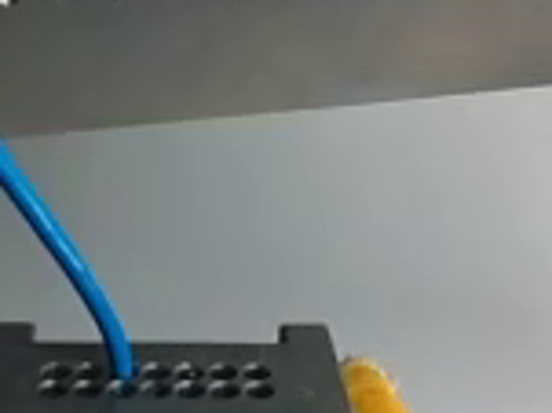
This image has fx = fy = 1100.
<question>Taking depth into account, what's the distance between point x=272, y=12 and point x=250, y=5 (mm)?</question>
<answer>Around 9 millimeters.</answer>
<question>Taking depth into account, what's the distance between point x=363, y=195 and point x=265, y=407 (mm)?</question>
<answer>Around 610 millimeters.</answer>
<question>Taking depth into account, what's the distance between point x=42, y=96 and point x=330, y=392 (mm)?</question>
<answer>Around 312 millimeters.</answer>
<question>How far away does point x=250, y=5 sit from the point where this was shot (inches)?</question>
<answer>Around 15.1 inches.</answer>
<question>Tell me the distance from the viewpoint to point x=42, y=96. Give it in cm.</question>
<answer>Around 41.0 centimeters.</answer>
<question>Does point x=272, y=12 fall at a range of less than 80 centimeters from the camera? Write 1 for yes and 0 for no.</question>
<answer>1</answer>
